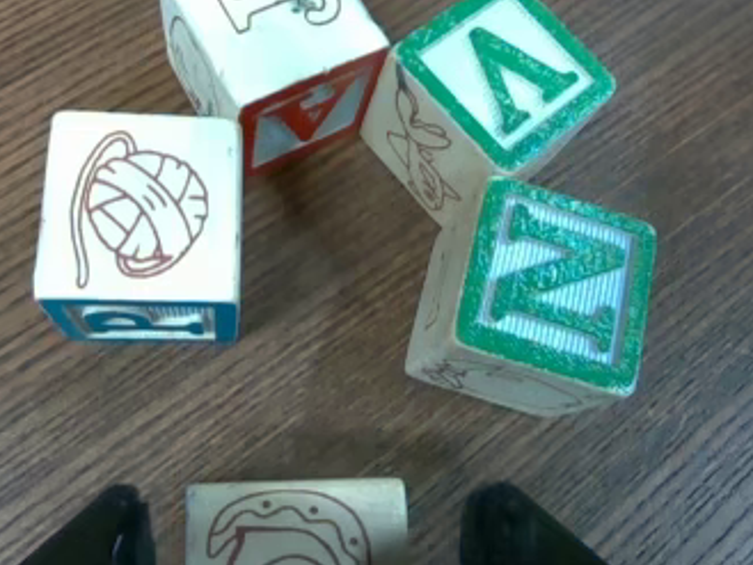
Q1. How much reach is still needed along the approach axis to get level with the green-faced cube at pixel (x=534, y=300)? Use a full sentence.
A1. Looking down the gripper's axis, the fingertips are behind the green-faced cube at pixel (x=534, y=300) by 2.8 centimetres.

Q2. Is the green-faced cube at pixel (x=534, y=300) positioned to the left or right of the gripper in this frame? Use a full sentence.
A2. Relative to the gripper, the green-faced cube at pixel (x=534, y=300) is on the right.

